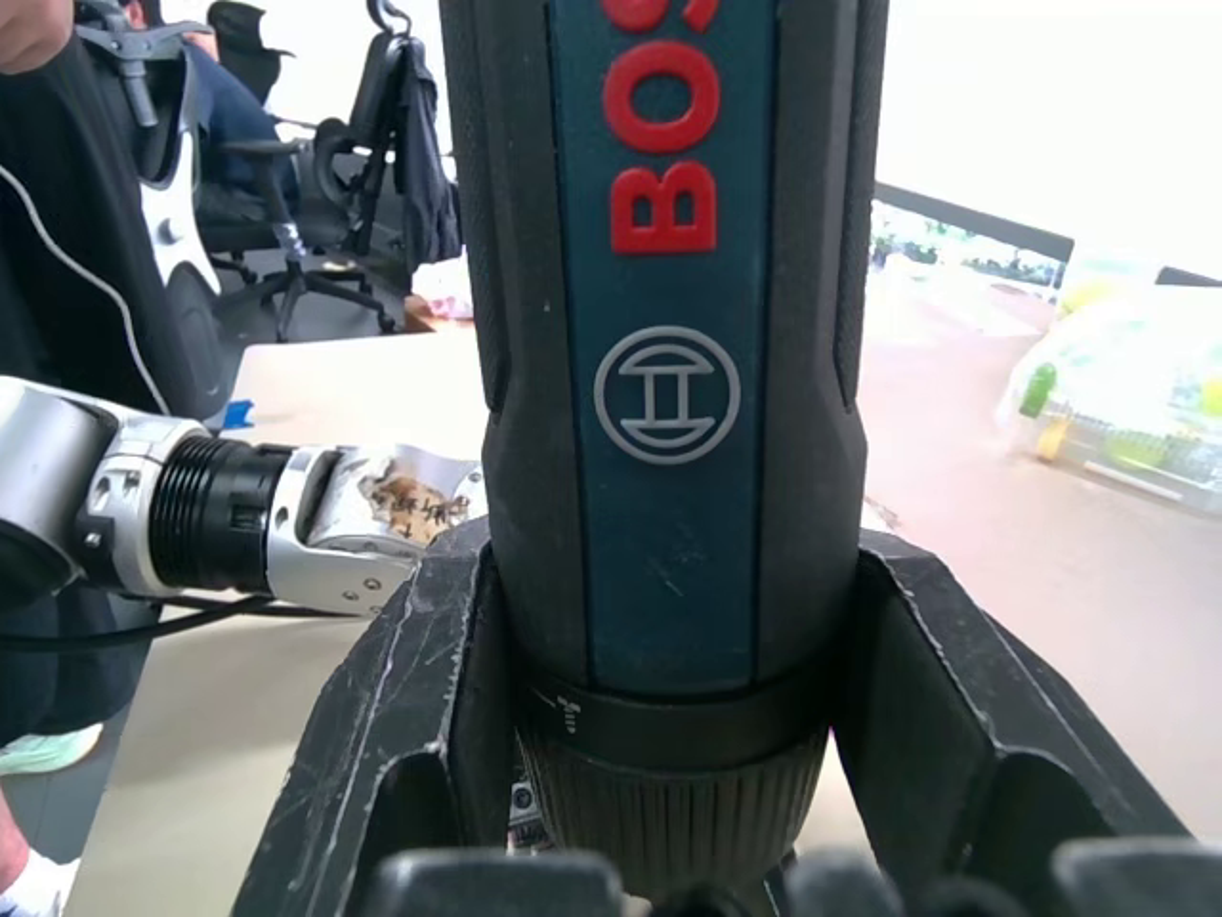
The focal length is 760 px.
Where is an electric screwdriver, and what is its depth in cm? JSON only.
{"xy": [669, 157], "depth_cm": 5.7}
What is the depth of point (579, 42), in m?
0.056
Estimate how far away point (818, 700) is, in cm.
7.8
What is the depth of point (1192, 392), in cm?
48.2
